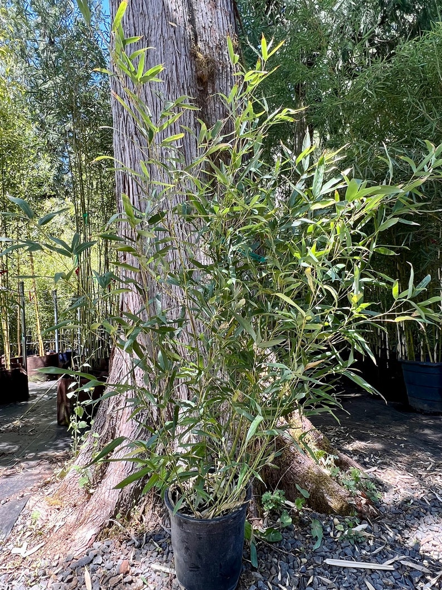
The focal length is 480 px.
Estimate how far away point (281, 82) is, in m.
3.095
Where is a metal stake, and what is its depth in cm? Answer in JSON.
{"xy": [23, 323], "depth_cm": 433.6}
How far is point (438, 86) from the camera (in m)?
2.544
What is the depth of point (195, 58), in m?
1.950
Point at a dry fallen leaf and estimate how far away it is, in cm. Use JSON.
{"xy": [358, 564], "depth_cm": 163.2}
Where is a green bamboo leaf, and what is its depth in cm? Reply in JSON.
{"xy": [133, 478], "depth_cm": 129.5}
